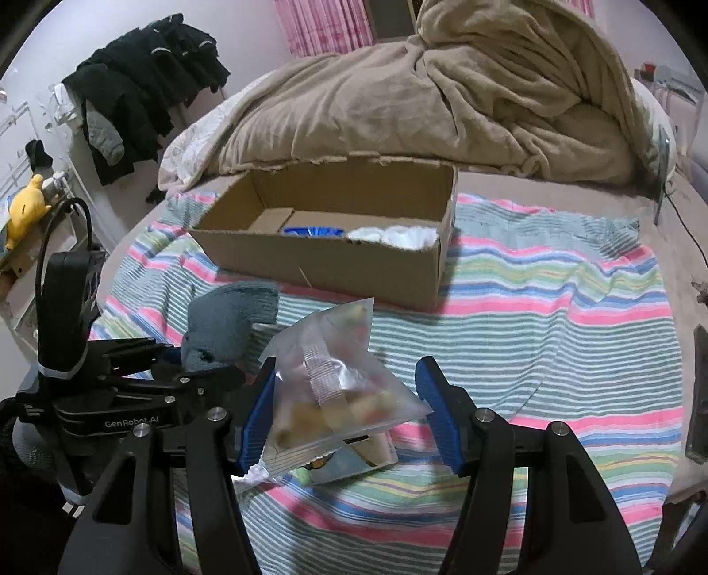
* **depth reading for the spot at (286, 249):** 211 mm
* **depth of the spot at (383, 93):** 383 mm
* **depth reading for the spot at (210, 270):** 306 mm
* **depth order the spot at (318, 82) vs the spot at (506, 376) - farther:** the spot at (318, 82)
